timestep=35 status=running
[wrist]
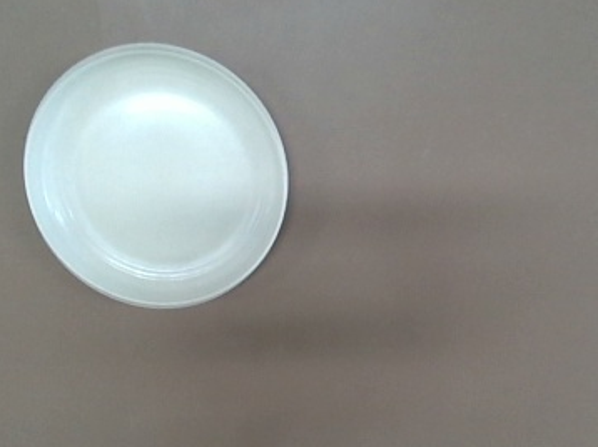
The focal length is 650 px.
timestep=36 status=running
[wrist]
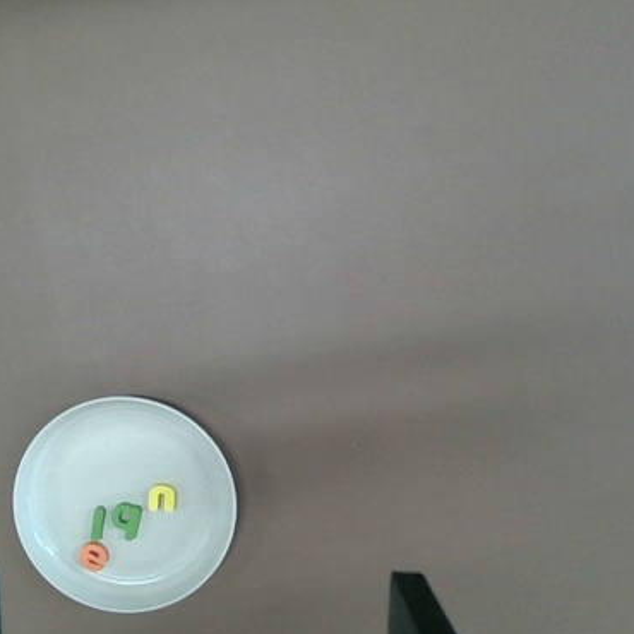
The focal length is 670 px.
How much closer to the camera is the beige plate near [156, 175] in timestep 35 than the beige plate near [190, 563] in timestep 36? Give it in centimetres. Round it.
10 centimetres.
